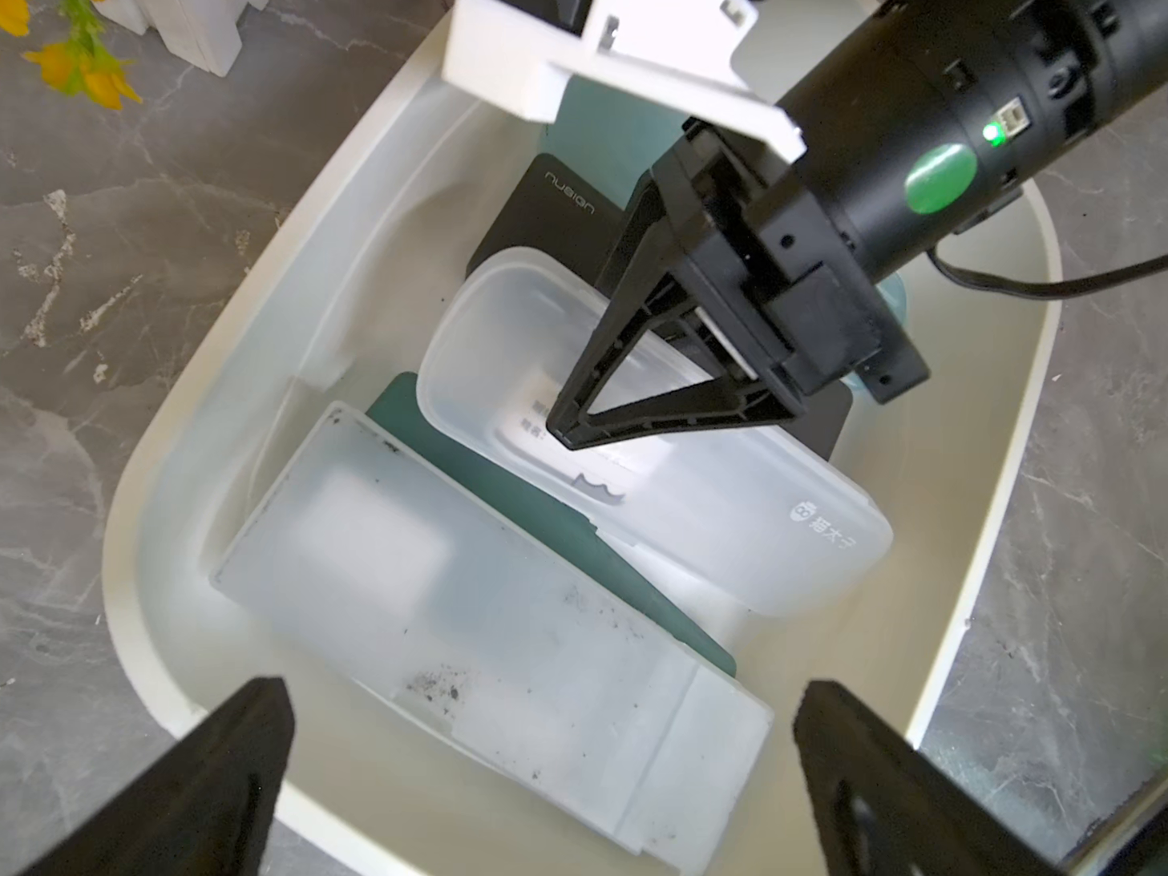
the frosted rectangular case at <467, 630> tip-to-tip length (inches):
8
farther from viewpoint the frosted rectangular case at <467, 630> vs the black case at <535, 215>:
black case
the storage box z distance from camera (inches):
7
